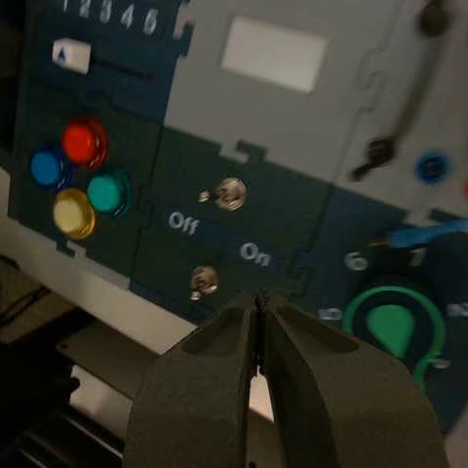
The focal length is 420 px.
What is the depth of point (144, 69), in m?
0.237
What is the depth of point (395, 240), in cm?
18.8
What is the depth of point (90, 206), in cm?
27.2
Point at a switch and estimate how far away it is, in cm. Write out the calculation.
Position in the image: (69, 51)
Edge pixels: (52, 49), (90, 60)
Apparent span = √((90 − 52)² + (60 − 49)²) = 40 px
Actual span ≈ 2.2 cm
Distance = focal length × actual span / apparent span = 420 × 2.2 / 40 = 23.1 cm
